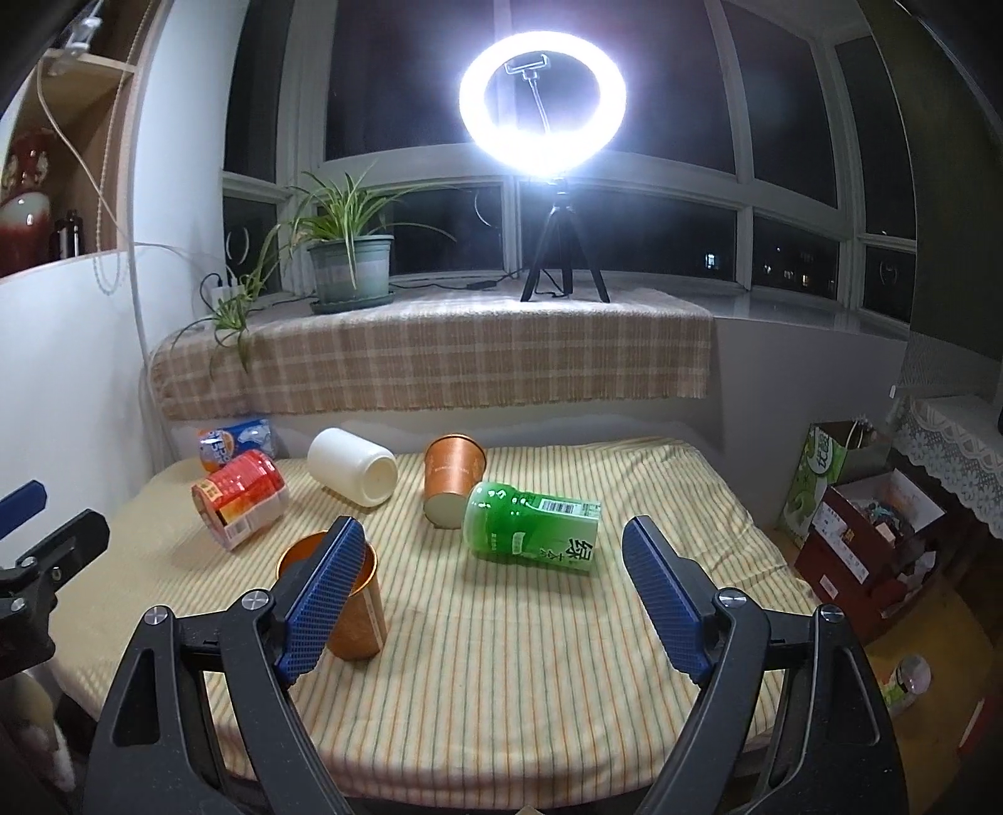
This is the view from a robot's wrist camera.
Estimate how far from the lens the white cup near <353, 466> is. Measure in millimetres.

391

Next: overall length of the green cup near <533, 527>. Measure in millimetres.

113

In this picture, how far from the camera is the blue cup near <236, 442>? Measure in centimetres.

47.4

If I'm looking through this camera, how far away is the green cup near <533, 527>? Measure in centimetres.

31.2

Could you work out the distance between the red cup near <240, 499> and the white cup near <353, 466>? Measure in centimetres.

13.1

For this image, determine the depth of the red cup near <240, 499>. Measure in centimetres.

32.7

